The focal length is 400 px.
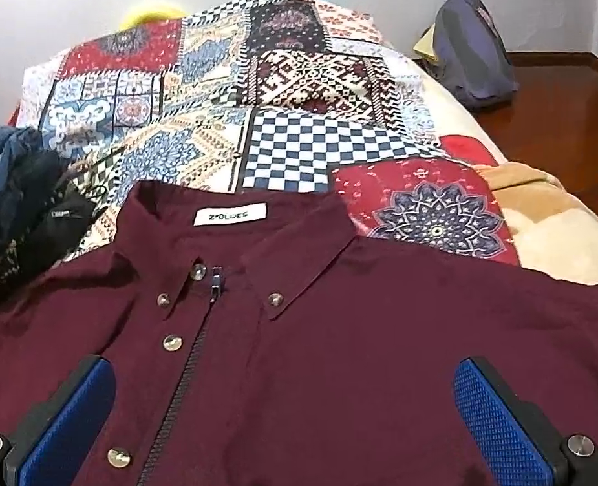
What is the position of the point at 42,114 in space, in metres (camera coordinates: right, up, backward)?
(-0.456, 0.233, -0.577)

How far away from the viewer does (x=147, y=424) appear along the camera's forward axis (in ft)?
0.671

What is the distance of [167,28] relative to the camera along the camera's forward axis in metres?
0.740

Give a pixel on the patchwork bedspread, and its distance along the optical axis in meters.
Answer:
(268, 98), 0.563 meters

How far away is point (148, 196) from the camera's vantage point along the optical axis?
34.3cm

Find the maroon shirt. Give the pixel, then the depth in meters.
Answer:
(328,371), 0.240 meters

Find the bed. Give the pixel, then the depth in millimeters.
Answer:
[573, 234], 315 millimeters

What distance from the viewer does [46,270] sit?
372 mm

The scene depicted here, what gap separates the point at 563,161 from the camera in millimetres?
1134

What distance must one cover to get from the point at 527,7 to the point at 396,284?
182.0cm

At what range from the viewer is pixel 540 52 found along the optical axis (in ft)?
5.043

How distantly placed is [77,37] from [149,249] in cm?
145.0

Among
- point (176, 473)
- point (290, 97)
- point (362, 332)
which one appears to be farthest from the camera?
point (290, 97)

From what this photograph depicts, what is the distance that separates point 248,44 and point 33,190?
0.429 meters

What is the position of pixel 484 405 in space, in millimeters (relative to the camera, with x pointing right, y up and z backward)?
(49, -42, -90)

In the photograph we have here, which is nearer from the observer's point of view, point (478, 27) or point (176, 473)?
point (176, 473)

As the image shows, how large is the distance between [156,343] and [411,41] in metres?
1.642

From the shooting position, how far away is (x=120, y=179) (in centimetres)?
45.8

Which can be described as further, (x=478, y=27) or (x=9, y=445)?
(x=478, y=27)

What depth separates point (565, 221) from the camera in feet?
1.073
